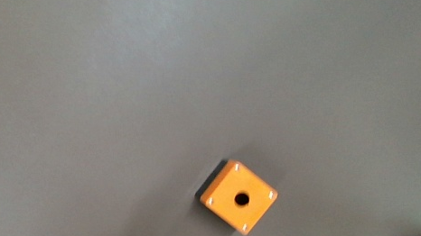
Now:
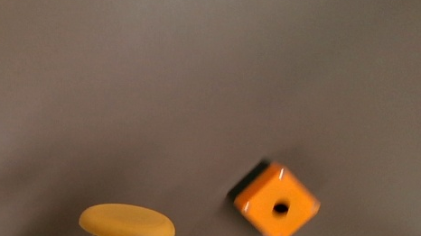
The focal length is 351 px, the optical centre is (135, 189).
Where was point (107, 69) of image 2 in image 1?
[72, 93]
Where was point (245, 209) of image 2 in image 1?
[209, 203]
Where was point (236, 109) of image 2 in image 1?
[191, 116]
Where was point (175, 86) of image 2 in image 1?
[133, 101]
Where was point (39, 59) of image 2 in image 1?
[11, 90]
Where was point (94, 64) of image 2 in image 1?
[60, 90]
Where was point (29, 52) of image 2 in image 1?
[2, 85]
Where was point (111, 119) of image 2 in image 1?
[80, 136]
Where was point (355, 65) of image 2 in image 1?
[289, 67]
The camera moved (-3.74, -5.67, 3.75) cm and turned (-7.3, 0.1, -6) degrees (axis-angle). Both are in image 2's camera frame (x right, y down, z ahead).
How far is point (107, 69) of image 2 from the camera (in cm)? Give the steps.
Same point in image 1: (72, 93)
Lens distortion: small
Corrected for the turn = (72, 93) rotated by (7.3, -0.1, 6) degrees = (82, 36)
Parallax in y = 36 - 69 = -33 px
Pixels from centre = 36 - 189 = -153 px
Depth = (focal length * move down - pixels from centre * move ahead) / parallax = (351 * (-5.67) - (-153) * 3.75) / (-33) = (-1990.17 - (-573.75)) / (-33) = -1416.42 / (-33) = 42.9 cm
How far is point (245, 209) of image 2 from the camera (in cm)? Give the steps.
Same point in image 1: (209, 203)
Lens distortion: small
Corrected for the turn = (209, 203) rotated by (7.3, -0.1, 6) degrees = (209, 166)
Parallax in y = 166 - 209 = -43 px
Pixels from centre = 166 - 189 = -23 px
Depth = (focal length * move down - pixels from centre * move ahead) / parallax = (351 * (-5.67) - (-23) * 3.75) / (-43) = (-1990.17 - (-86.25)) / (-43) = -1903.92 / (-43) = 44.3 cm
